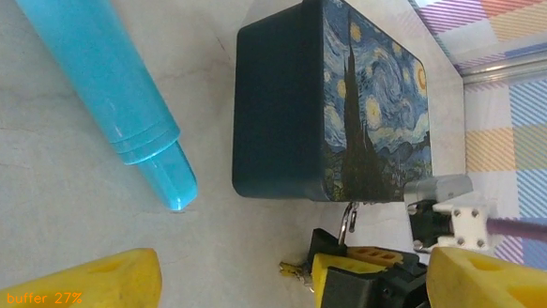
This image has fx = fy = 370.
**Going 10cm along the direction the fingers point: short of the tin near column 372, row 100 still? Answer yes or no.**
Yes.

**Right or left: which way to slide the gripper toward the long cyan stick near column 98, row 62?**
Left.

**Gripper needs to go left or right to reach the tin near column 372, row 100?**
Right.

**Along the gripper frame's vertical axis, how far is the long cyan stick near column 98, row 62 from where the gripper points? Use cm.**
2.9cm up.

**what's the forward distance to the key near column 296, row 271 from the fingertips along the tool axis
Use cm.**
13.3cm.

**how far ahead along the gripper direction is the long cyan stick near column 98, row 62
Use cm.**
8.7cm.

